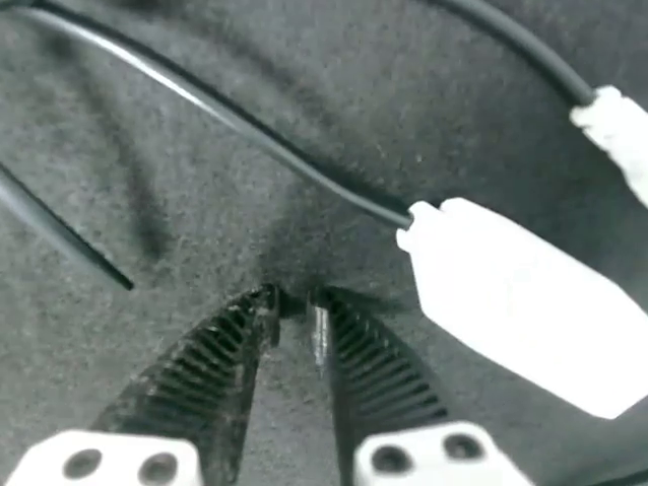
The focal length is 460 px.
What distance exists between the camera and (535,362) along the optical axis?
0.127m

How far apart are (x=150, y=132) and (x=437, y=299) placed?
80 millimetres

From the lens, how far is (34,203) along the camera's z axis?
0.339 ft

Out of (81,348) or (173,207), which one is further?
(81,348)

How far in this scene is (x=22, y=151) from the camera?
0.103m

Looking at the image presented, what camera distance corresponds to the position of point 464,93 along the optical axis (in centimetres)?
9.5

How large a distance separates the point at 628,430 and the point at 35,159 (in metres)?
0.186

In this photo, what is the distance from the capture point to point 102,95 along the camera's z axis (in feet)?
0.314

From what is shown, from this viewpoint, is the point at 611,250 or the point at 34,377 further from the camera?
the point at 34,377

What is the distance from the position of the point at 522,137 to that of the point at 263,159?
0.057m

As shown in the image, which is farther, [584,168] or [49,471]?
[584,168]

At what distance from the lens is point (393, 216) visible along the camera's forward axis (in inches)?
4.25

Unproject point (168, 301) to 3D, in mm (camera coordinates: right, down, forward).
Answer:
(-43, 16, 126)

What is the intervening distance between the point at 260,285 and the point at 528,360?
7.5 centimetres

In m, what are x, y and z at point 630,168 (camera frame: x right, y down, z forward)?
(0.068, -0.017, 0.104)

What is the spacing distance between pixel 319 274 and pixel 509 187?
0.165 ft

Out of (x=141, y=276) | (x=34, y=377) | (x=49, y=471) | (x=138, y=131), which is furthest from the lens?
(x=34, y=377)

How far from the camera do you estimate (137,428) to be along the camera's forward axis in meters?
0.083

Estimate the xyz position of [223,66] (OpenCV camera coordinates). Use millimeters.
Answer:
(-20, -35, 92)

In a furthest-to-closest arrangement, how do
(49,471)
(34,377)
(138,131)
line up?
(34,377) → (138,131) → (49,471)

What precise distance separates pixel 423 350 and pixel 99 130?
3.98 inches

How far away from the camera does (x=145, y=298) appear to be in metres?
0.126

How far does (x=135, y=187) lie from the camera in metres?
0.107
